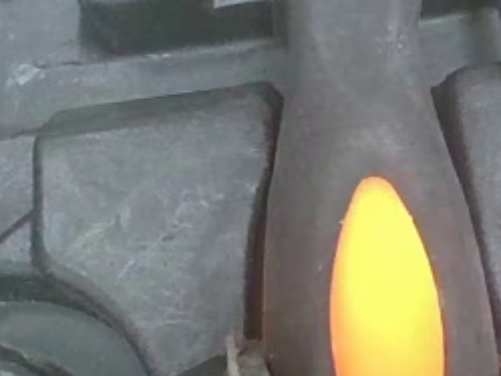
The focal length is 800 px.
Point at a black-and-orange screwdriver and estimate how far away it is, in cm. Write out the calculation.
Pixel: (377, 308)
Edge pixels: (267, 240), (469, 223)
Span in pixels = sqrt((469 - 267)^2 + (240 - 223)^2) = 203 px
Actual span ≈ 2.2 cm
Distance = focal length * actual span / span in pixels = 800 * 2.2 / 203 = 8.7 cm
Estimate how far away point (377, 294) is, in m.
0.08
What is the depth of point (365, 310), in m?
0.08
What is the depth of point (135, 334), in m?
0.11
